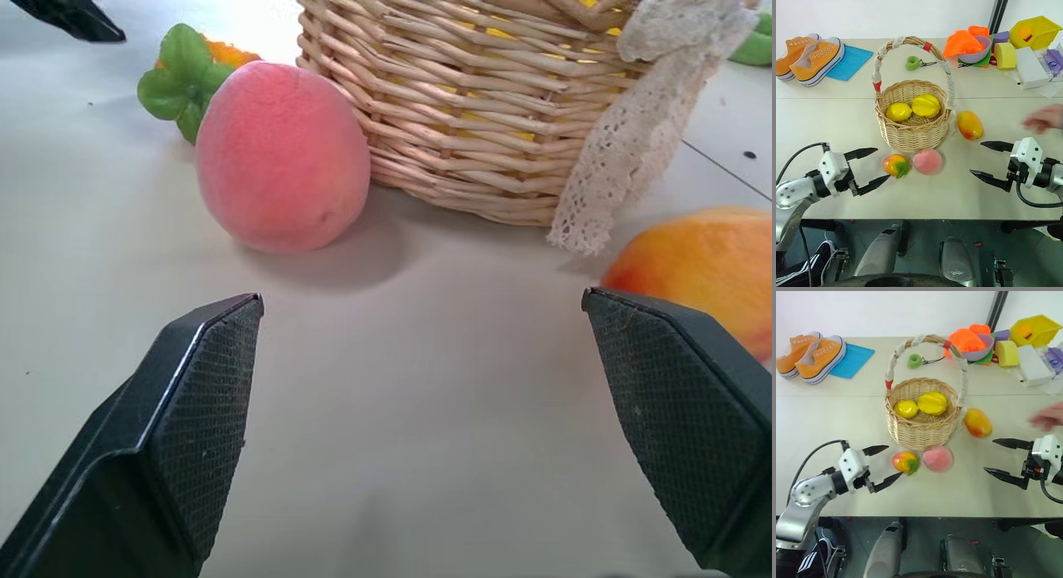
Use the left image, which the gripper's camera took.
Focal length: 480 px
A gripper closing on the peach seen at [285, 158] needs an opening of about 6.5 centimeters.
